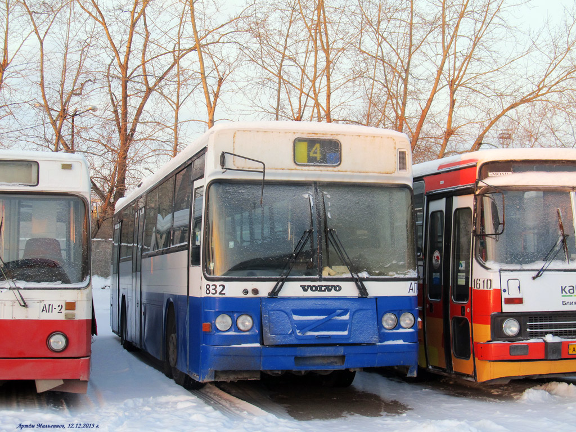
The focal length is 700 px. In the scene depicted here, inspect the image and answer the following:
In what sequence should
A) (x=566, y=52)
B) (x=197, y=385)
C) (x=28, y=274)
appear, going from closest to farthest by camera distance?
(x=28, y=274) < (x=197, y=385) < (x=566, y=52)

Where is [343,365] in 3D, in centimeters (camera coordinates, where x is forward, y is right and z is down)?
(761, 60, 162)

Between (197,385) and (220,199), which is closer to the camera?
(220,199)

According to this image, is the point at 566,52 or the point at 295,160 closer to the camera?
the point at 295,160

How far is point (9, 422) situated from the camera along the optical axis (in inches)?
263

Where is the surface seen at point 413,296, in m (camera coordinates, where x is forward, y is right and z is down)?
(7.97, 1.42, 0.91)

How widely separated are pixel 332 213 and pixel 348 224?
221 millimetres

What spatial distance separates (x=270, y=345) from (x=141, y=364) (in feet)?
17.8

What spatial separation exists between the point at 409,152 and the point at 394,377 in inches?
165

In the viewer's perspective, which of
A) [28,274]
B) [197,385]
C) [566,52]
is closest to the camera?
[28,274]

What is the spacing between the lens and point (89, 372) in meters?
7.50

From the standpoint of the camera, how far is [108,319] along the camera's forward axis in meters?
22.4

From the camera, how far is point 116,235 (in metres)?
17.0

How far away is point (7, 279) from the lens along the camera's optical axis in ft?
24.1

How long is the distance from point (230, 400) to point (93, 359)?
5.32m

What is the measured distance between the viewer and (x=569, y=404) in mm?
8016

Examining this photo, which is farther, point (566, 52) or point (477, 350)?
point (566, 52)

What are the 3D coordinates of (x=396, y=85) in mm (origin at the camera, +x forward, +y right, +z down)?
(19297, 2980, -3565)

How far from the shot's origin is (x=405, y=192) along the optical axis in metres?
8.18

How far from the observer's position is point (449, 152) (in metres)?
19.8

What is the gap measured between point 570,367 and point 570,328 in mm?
455

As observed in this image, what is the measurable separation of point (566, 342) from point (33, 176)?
6.34 m

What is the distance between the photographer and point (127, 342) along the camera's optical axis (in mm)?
14625
